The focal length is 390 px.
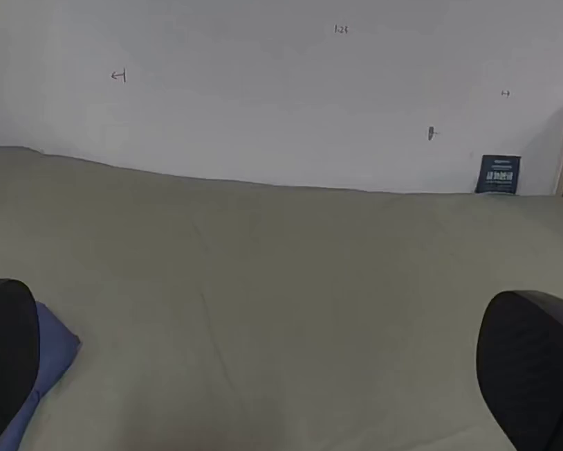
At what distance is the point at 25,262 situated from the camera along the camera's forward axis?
59.9cm

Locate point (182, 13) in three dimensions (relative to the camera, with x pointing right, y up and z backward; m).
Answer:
(-0.287, 0.591, -0.975)

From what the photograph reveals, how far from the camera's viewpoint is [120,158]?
1.153 meters

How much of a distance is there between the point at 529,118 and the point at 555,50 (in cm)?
27.1

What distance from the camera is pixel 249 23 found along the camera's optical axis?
1.002 m

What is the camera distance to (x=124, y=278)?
0.630 meters

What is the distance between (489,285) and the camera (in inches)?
28.43

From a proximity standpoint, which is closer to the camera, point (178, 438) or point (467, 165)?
point (178, 438)

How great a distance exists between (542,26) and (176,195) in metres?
1.330

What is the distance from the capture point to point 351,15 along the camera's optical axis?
1.012 metres

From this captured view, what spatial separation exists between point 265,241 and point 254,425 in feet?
1.470

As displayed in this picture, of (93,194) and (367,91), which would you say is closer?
(93,194)

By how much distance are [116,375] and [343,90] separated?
3.160ft

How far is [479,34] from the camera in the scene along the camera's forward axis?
41.75 inches

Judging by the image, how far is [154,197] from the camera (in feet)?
3.140

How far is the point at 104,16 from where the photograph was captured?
95.8 cm

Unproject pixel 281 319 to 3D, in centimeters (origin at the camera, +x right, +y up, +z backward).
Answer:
(0.0, -14.6, -60.9)

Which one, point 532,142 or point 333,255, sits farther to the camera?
point 532,142

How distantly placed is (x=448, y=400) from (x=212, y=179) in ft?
2.816

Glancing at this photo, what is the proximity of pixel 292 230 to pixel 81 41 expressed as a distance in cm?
83.2

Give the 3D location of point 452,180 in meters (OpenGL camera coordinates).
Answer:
(0.585, 0.127, -1.270)

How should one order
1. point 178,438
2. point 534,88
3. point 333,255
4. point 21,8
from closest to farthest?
point 178,438, point 333,255, point 21,8, point 534,88

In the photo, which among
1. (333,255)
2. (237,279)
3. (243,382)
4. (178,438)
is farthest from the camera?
(333,255)
